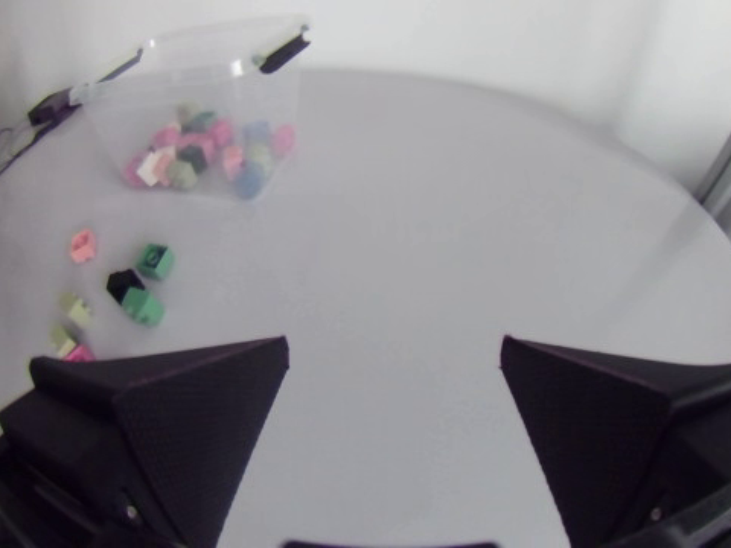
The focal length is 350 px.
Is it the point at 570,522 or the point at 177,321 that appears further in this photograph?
the point at 177,321

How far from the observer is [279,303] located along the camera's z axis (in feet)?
1.001

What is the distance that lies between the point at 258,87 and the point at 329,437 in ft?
1.027

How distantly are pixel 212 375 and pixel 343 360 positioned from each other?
0.672 feet

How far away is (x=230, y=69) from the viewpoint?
0.230m

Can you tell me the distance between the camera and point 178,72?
23.3 cm

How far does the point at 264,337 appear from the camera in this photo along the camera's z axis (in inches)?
11.36

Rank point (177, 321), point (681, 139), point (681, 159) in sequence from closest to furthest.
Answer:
point (177, 321) < point (681, 139) < point (681, 159)

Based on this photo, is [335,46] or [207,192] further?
[335,46]

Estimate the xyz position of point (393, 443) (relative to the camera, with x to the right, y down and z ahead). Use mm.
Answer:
(18, 125, 232)

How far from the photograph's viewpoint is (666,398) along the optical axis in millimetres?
38

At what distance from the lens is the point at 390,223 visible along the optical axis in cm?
36.2

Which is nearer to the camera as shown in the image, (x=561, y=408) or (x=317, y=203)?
(x=561, y=408)

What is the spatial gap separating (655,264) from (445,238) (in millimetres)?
285

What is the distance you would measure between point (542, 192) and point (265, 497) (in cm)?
44.7

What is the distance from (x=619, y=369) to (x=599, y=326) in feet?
0.942

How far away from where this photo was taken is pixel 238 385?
0.279 ft

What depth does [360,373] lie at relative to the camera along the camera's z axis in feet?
0.873

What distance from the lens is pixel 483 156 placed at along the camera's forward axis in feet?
1.449

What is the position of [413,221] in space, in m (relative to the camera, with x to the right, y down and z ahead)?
(0.051, -0.056, 0.364)

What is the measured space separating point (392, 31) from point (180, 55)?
0.399m

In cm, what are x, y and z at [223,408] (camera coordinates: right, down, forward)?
(-3.6, 3.4, 7.8)

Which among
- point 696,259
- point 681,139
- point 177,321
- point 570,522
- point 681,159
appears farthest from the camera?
point 681,159
